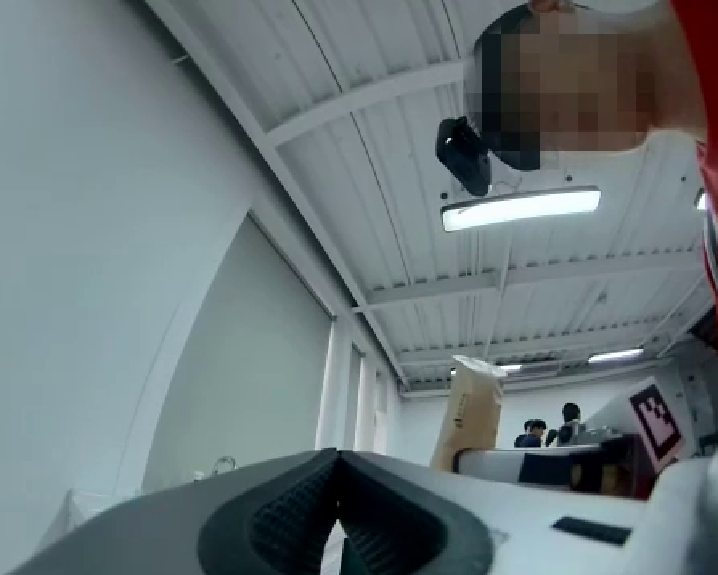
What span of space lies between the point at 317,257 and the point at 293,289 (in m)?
0.370

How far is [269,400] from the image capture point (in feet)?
4.693

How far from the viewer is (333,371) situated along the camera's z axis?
228.8cm

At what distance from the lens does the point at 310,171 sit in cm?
176.6

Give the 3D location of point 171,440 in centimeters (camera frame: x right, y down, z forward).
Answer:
(-82.1, 64.6, 73.6)

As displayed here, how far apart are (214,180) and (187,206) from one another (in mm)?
282

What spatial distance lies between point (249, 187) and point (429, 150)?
4.020 ft

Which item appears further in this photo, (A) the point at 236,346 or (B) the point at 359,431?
(B) the point at 359,431

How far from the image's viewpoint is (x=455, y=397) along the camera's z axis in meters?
0.169

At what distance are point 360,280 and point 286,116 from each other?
1.701 m

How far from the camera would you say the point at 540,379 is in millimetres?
3927

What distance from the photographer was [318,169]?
1758 millimetres

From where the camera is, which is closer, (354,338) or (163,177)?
(163,177)

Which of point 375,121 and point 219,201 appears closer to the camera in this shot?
point 219,201

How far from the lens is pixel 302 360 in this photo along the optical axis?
194.4cm

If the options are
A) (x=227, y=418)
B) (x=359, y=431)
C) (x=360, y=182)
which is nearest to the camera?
(x=227, y=418)

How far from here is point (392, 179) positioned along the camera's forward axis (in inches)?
71.25

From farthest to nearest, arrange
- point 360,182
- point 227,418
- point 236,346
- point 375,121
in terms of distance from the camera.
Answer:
point 360,182 > point 375,121 > point 236,346 > point 227,418

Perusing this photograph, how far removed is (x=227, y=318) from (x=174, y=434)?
68.7 cm

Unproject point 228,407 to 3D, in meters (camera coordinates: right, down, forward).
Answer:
(-0.714, 0.644, 1.106)

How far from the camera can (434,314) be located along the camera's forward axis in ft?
10.340

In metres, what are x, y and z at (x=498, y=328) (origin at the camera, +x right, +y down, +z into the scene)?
(2.075, 0.544, 3.341)

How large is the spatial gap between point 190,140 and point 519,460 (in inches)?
62.43
